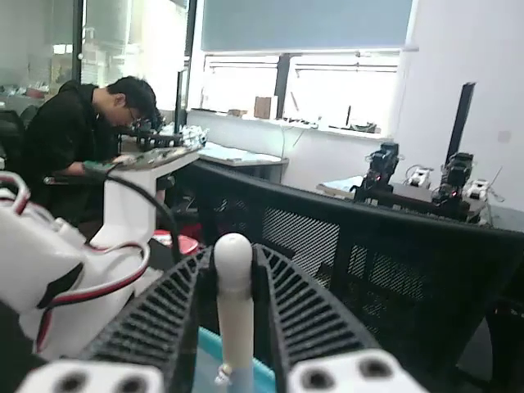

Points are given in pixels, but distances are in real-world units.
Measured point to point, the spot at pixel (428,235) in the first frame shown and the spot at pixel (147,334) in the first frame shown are 42 cm apart.
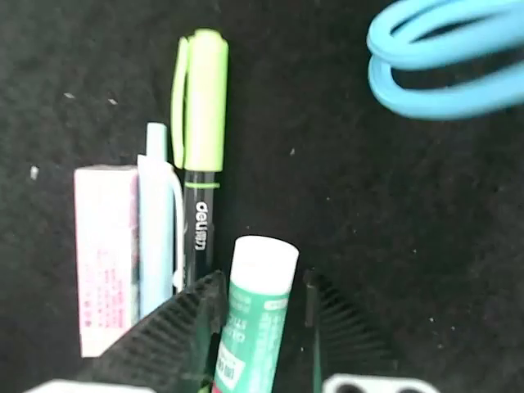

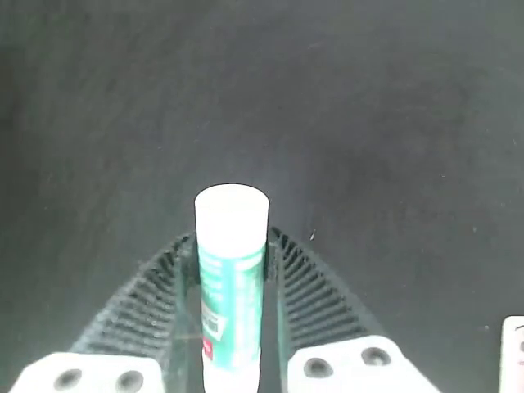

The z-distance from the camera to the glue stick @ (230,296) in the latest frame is 12 cm.
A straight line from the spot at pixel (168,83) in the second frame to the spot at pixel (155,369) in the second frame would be 8 cm long.
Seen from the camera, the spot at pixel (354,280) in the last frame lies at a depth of 24 cm.
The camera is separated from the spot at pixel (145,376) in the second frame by 8 cm.
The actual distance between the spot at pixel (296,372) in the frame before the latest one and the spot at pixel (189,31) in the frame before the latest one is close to 14 cm.
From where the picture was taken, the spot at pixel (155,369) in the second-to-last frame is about 8 cm away.
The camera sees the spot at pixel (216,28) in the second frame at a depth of 12 cm.
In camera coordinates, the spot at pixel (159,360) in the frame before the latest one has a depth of 8 cm.
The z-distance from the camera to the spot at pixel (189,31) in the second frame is 12 cm.
